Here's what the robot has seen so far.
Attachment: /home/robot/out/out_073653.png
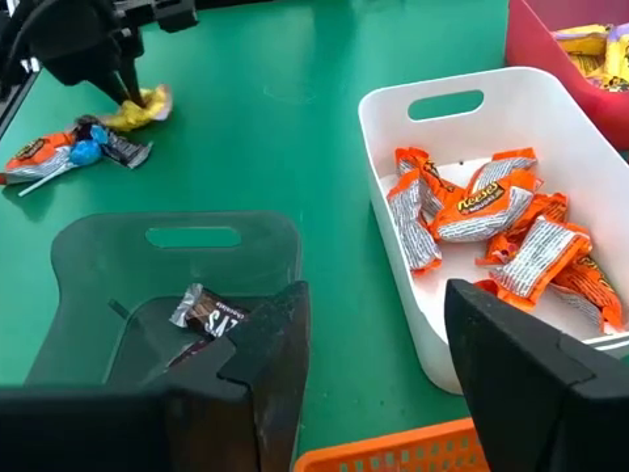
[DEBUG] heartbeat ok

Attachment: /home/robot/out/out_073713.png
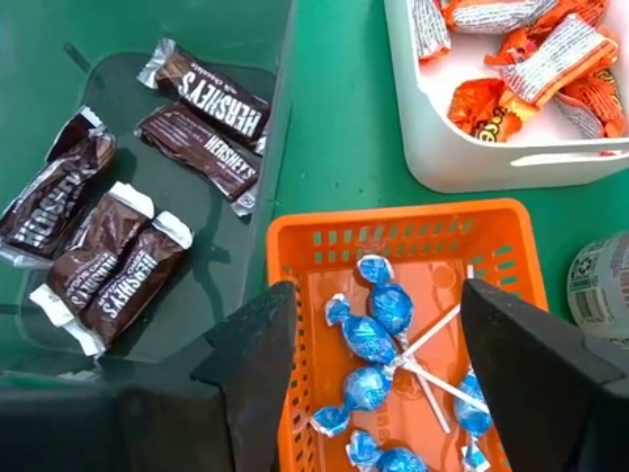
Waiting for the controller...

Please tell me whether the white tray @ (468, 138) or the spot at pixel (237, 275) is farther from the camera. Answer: The spot at pixel (237, 275)
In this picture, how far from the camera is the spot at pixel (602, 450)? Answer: 56 millimetres
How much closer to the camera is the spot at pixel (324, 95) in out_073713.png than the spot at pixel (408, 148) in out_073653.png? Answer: 60 millimetres
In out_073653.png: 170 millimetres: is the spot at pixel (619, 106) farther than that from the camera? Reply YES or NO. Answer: YES
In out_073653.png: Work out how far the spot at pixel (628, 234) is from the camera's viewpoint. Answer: 231 millimetres
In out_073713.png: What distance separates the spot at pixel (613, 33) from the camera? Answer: 232 millimetres
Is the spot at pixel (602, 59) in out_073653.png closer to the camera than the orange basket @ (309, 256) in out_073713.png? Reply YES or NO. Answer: NO
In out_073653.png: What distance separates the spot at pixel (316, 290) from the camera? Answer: 295 millimetres
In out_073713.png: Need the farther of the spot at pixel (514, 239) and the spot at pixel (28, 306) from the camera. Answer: The spot at pixel (28, 306)
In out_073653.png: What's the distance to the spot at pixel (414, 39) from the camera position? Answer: 475 millimetres
